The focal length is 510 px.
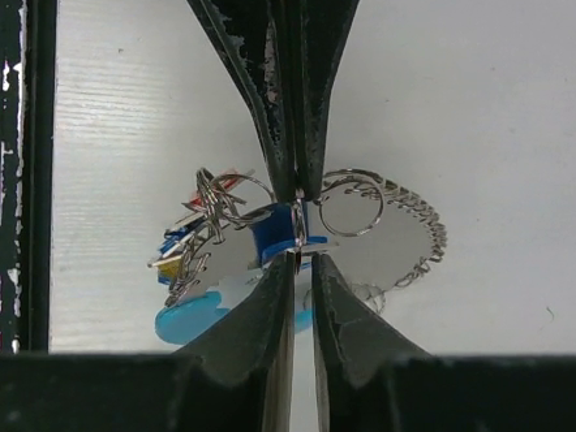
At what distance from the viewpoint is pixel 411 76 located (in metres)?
0.317

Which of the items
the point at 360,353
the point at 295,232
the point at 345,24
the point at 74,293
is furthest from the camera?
the point at 74,293

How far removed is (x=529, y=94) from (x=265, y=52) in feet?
0.933

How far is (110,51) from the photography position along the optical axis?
282 mm

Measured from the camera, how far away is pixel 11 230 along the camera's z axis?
268 millimetres

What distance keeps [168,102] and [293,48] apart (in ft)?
0.627

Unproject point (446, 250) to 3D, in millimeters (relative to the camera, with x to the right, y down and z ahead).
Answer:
(99, 21, 313)

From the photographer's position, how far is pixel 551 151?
0.336 metres

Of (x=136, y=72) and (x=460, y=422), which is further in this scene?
(x=136, y=72)

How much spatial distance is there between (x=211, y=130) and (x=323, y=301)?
0.667ft

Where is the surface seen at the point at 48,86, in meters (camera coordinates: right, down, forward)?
(-0.128, -0.070, 0.275)

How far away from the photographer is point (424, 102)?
31.8cm

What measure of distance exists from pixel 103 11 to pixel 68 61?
3.5cm

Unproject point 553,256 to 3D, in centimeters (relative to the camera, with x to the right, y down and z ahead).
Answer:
(17.8, 2.8, 33.2)

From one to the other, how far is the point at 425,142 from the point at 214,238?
18.8 cm

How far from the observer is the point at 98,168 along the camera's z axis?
0.279 meters

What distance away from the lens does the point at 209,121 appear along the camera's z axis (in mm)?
291

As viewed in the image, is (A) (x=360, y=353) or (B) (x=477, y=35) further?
(B) (x=477, y=35)

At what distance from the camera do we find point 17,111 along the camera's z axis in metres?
0.270

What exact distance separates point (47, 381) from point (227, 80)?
276mm

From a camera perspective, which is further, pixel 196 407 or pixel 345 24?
pixel 345 24

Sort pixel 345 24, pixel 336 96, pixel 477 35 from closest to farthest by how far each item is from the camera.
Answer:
1. pixel 345 24
2. pixel 336 96
3. pixel 477 35

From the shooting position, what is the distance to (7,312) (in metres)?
0.266
